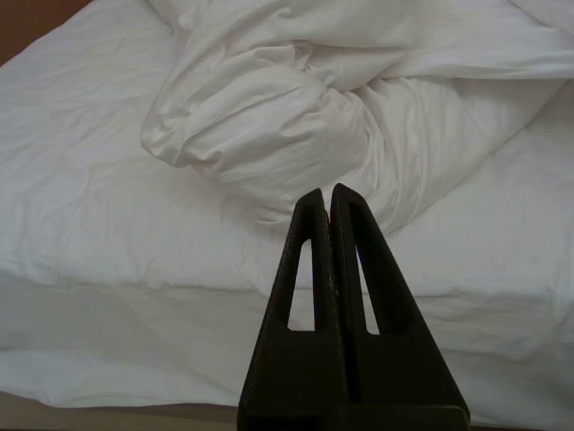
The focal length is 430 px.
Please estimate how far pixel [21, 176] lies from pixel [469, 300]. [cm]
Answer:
55.6 centimetres
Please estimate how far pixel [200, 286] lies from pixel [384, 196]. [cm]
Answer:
21.6 centimetres
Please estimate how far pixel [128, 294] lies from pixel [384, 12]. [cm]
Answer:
40.0 centimetres
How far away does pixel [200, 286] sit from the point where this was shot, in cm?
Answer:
46.3 centimetres
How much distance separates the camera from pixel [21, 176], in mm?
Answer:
552 millimetres
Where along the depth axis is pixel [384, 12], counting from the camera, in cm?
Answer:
41.7 centimetres
